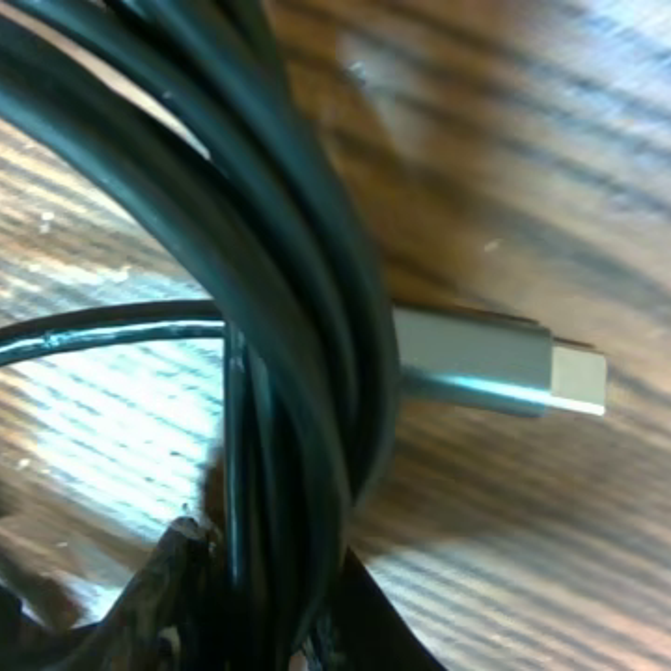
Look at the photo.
the silver-tipped plug distance from fingertips ... 47 millimeters
